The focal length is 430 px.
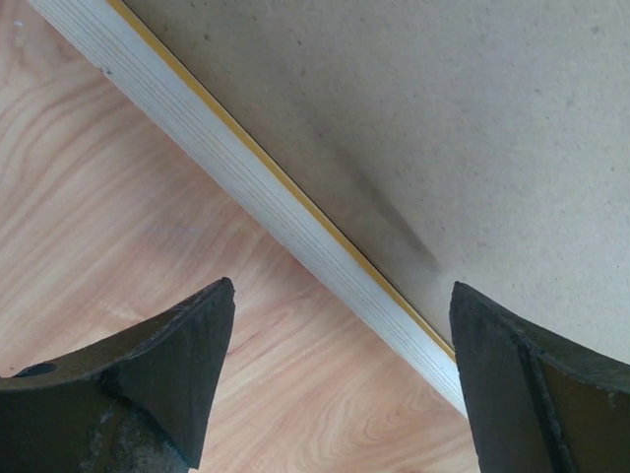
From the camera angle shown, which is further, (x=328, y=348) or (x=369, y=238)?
(x=328, y=348)

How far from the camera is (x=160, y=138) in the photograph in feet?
0.471

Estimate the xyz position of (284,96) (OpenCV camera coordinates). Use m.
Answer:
(-0.009, -0.045, 0.137)

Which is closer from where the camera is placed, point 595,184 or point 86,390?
point 86,390

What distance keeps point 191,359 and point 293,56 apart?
9.2 cm

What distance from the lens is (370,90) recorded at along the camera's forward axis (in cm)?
13.5

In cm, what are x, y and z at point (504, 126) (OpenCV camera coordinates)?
(6.5, -3.7, 14.1)

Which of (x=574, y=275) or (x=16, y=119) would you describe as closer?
(x=16, y=119)

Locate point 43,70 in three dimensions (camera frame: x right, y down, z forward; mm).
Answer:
(-81, -50, 133)

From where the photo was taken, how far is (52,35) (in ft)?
0.421

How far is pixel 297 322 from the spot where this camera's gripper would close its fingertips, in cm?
4.3

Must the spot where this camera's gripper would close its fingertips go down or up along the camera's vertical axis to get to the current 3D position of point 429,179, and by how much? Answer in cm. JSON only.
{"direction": "up", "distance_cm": 3.9}

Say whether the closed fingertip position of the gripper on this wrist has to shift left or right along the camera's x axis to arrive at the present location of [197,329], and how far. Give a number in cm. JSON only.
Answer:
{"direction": "left", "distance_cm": 3.9}

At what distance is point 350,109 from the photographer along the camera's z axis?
0.139m

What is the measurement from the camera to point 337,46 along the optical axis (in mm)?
129

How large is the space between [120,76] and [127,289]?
82 millimetres

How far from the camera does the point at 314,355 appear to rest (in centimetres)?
19.4

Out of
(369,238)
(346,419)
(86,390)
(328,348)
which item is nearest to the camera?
(86,390)

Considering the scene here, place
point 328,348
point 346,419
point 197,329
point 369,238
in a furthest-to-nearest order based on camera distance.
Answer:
point 346,419 → point 328,348 → point 369,238 → point 197,329

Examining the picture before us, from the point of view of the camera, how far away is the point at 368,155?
0.146 metres

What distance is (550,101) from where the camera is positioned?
0.448ft

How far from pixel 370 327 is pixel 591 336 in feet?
0.349

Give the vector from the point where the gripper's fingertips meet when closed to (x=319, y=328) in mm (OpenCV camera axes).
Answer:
(-7, 21, 37)

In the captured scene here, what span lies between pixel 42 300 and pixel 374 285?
133mm

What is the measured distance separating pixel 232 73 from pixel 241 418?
0.163 m

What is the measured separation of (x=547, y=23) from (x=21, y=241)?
7.66 inches

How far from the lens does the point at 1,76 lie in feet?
0.438
